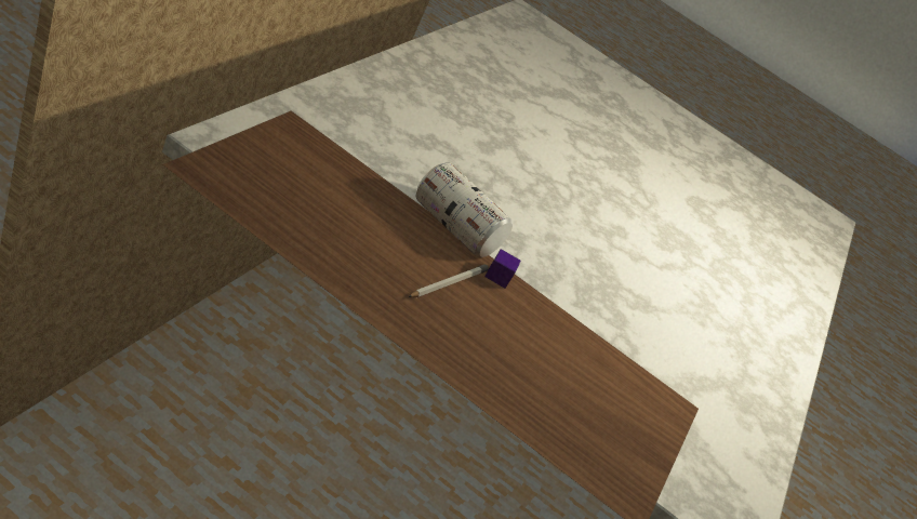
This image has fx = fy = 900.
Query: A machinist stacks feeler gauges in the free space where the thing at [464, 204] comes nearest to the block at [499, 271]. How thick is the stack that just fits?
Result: roughly 1.2 centimeters
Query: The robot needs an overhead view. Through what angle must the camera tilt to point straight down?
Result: roughly 55°
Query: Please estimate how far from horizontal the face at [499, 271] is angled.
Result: roughly 90°
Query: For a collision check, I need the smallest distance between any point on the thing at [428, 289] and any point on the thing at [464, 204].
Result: roughly 1.2 centimeters
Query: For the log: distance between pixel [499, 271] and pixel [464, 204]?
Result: roughly 9.6 centimeters
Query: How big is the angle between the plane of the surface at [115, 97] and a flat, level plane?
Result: roughly 90°
